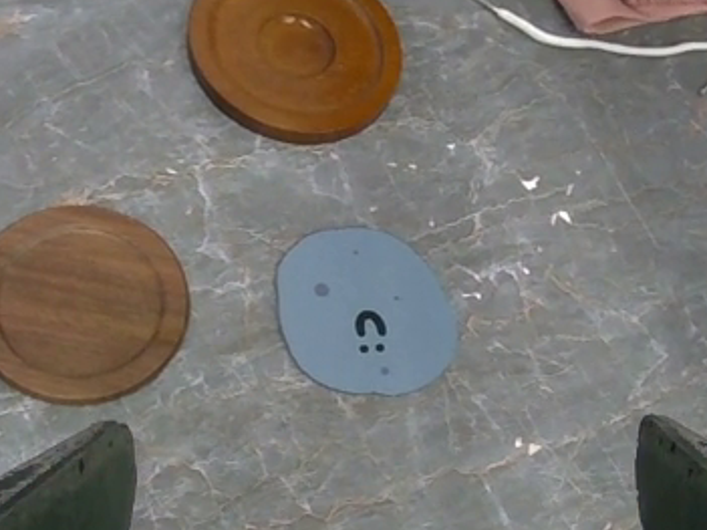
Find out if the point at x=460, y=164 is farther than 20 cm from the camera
yes
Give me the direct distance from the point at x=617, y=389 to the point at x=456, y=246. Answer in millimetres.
106 mm
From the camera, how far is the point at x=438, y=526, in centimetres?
37.1 cm
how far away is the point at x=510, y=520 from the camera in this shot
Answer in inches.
15.0 in
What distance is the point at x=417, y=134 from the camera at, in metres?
0.457 m
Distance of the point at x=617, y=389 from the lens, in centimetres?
42.1 cm
